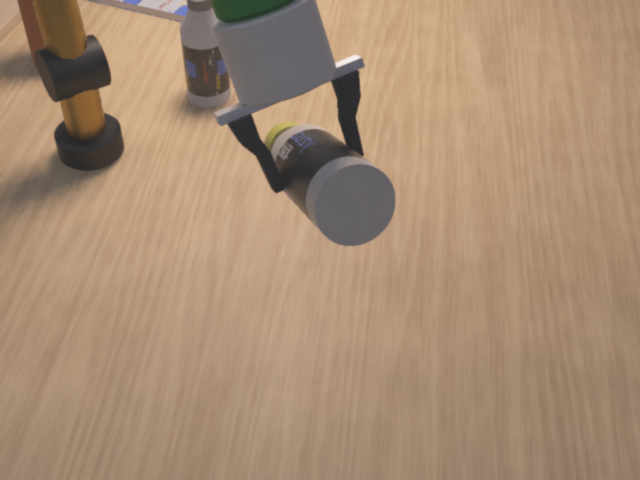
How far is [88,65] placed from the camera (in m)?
0.918

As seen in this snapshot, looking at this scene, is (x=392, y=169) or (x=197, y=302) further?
(x=392, y=169)

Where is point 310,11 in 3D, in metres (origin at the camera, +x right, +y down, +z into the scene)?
(-0.005, -0.119, 0.455)

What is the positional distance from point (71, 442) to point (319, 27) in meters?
0.442

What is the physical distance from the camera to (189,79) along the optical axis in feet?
3.494

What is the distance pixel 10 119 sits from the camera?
3.491 feet

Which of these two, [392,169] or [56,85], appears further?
[392,169]

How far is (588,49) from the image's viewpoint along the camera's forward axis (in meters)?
1.179

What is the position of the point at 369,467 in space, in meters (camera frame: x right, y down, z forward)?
(0.040, 0.186, 0.716)

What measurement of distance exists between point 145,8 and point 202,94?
251 mm

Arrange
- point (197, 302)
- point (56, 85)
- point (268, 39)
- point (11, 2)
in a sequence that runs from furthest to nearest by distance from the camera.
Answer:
point (11, 2), point (56, 85), point (197, 302), point (268, 39)

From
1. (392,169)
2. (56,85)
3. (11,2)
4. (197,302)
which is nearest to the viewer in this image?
(197,302)

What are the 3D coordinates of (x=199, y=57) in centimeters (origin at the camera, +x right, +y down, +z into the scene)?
(-14.2, -21.5, 103.4)

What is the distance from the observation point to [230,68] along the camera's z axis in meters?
0.467

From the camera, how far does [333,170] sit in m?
0.446

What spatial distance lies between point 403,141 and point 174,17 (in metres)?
0.412

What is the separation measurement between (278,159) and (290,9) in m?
0.095

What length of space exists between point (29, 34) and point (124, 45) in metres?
0.132

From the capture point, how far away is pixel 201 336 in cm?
81.6

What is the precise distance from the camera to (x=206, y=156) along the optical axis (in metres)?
1.012

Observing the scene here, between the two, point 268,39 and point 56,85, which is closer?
point 268,39

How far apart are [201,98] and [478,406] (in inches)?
20.85

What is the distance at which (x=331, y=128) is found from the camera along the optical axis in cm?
105.1
